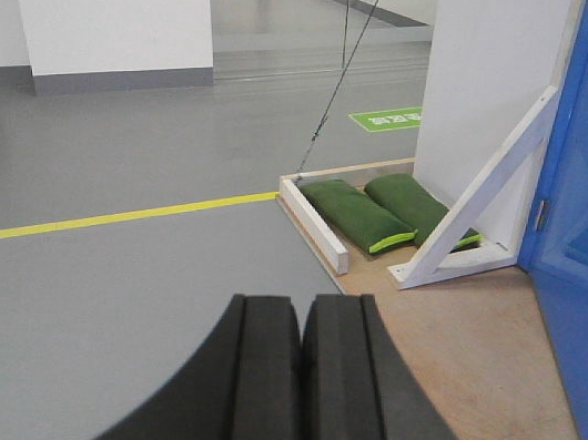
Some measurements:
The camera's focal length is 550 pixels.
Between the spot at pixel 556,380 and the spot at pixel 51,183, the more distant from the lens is the spot at pixel 51,183.
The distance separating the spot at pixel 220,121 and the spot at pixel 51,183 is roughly 0.9 m.
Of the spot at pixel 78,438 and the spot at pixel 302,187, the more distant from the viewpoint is the spot at pixel 302,187.
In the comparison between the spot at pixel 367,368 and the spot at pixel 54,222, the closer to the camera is the spot at pixel 367,368.
